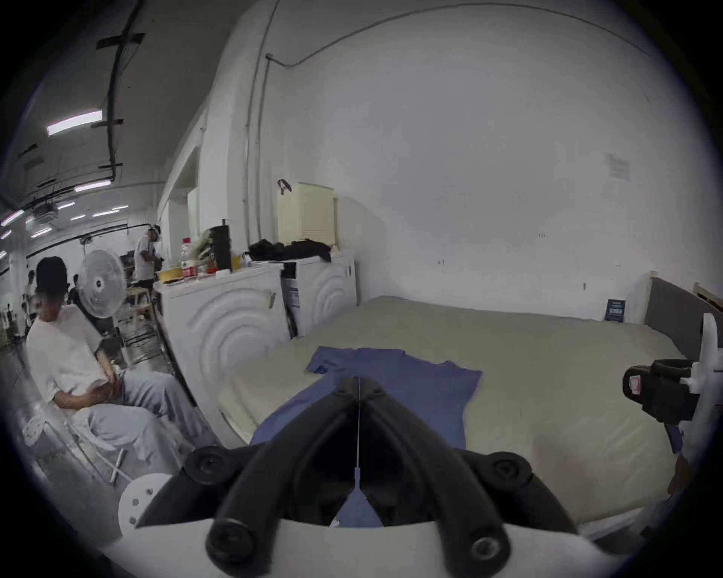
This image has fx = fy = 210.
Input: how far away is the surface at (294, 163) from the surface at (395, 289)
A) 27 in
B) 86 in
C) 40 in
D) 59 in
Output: D
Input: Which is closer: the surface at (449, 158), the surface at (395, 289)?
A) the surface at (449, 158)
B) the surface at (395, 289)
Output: A
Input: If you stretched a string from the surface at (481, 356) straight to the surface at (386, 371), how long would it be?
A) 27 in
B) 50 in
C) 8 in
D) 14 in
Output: D
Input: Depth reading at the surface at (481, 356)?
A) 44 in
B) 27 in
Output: B
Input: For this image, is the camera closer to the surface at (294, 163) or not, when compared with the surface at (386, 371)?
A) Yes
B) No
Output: B
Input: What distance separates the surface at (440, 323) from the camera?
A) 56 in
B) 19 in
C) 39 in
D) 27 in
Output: C
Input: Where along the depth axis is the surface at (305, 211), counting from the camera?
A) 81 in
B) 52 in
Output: B
